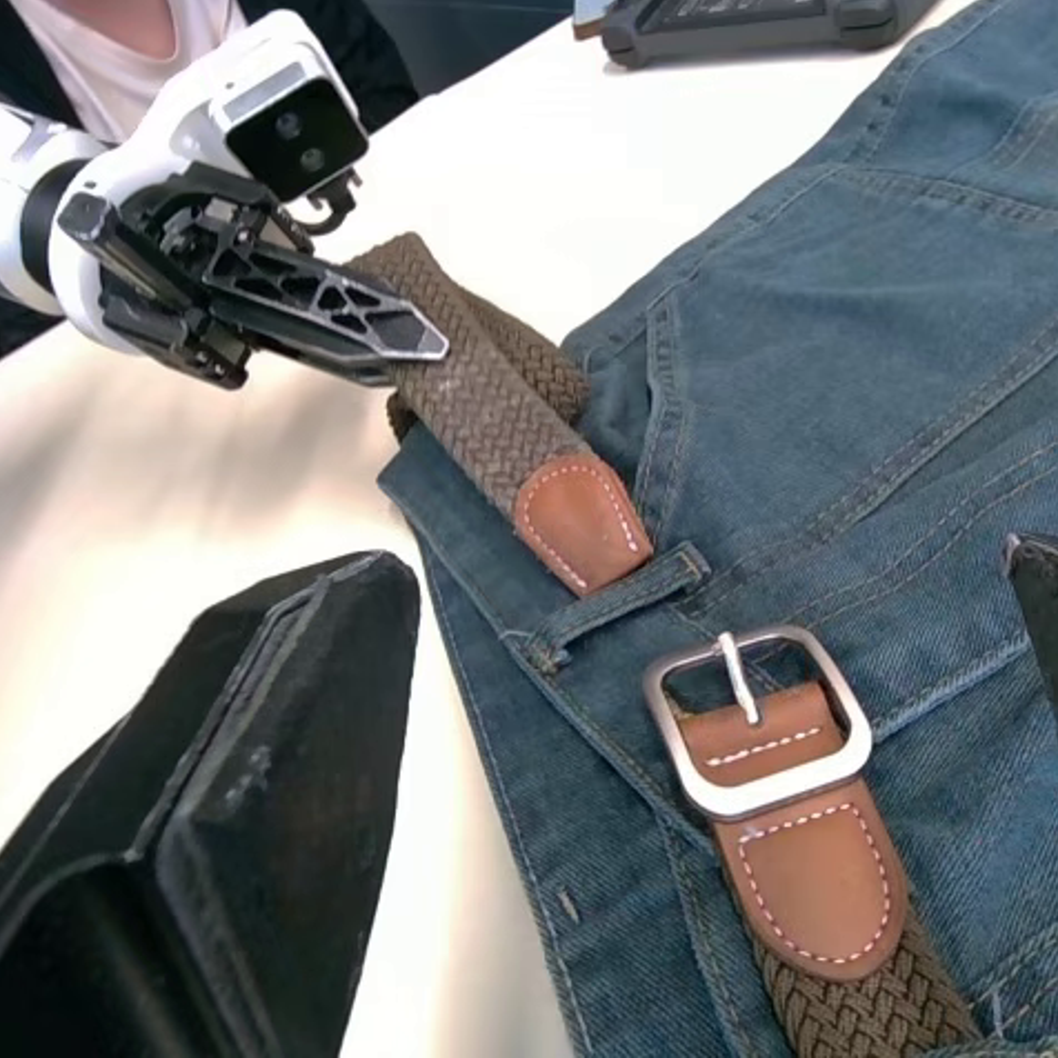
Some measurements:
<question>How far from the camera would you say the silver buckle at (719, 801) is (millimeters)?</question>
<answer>170</answer>
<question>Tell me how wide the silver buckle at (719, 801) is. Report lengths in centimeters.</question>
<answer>3.9</answer>
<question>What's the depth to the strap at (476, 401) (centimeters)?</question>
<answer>25.7</answer>
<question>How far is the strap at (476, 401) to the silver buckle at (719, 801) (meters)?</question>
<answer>0.140</answer>
